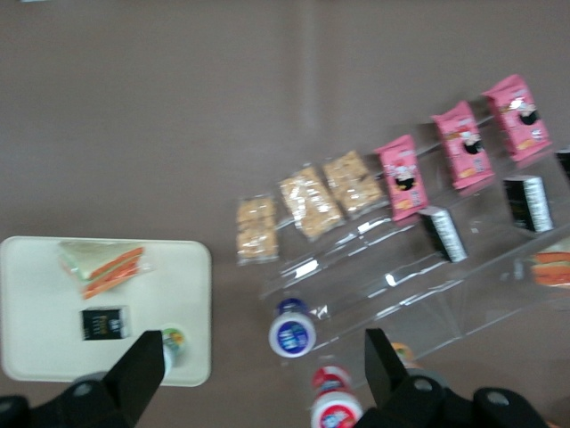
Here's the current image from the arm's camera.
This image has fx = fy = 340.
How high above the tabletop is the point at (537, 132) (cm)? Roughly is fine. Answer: 6 cm
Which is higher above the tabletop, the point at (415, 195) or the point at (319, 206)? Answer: the point at (415, 195)
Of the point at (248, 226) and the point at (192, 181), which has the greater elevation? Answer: the point at (248, 226)
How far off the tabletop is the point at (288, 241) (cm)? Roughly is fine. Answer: 0 cm
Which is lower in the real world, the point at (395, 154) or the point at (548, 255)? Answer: the point at (395, 154)
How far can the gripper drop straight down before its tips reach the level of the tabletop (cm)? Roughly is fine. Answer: 45 cm
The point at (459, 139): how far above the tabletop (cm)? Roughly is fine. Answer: 7 cm
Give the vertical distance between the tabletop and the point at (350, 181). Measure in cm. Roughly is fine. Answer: 4 cm
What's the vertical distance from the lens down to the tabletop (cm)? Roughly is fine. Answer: 60 cm
